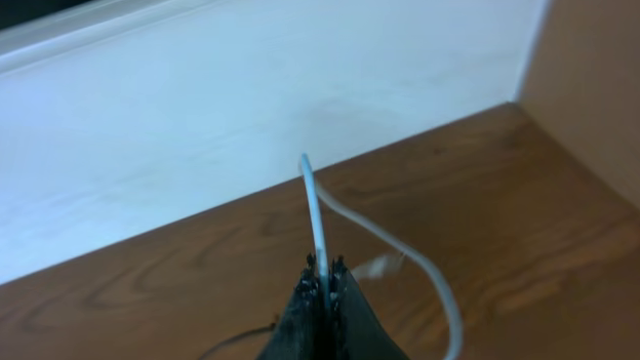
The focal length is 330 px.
The z-distance from the camera to the spot at (462, 164) is 62.2 cm.
From where the picture was taken, the spot at (36, 78) is about 39.1 cm away.
The spot at (44, 169) lies at roughly 48.2 cm from the camera.
